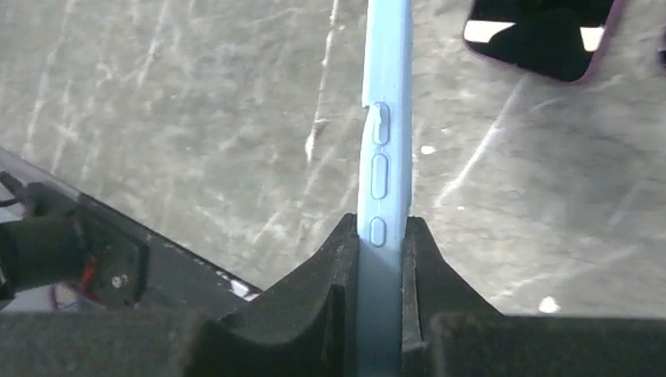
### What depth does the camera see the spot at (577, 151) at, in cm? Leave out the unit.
23.5

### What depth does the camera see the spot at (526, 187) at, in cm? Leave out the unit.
25.3

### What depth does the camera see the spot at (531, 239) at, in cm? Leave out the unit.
25.4

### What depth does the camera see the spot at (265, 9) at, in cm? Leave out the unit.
35.3

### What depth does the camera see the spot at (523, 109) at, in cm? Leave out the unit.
24.9

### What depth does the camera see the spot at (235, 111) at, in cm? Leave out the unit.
38.2

